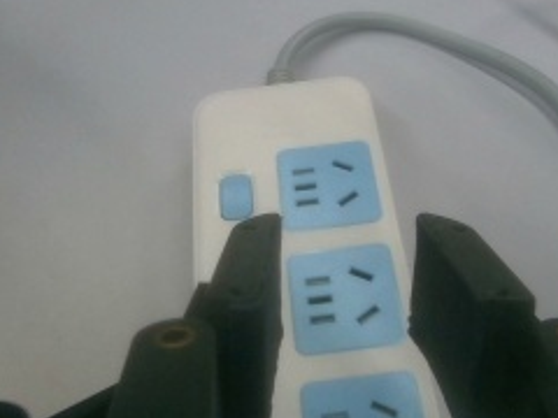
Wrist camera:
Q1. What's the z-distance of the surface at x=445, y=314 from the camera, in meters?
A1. 0.083 m or so.

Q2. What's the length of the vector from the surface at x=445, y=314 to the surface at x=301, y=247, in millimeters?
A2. 89 mm or so.

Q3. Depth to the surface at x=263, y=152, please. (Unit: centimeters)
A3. The depth is 19.0 cm.

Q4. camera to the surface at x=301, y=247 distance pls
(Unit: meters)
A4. Maybe 0.170 m.

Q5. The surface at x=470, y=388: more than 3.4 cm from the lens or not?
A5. yes

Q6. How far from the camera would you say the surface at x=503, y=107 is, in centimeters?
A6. Roughly 22.4 cm from the viewpoint.

